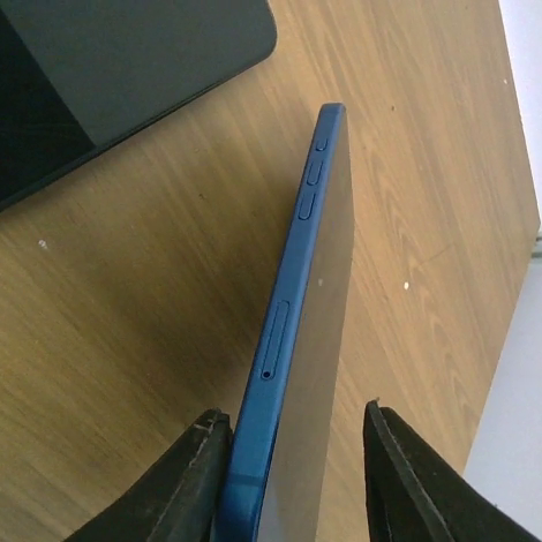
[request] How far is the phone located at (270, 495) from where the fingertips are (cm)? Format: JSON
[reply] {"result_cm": 1.8}
